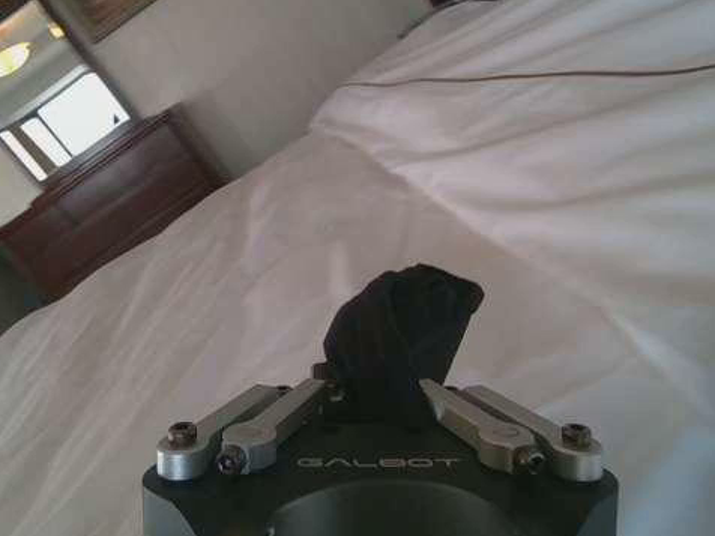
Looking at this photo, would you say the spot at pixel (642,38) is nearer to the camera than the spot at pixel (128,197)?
yes

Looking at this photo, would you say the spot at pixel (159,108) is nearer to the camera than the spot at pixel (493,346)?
no

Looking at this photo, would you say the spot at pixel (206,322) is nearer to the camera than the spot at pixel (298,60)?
yes

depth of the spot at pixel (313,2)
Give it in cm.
about 327 cm

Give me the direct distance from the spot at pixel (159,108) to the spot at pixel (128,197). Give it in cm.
about 63 cm

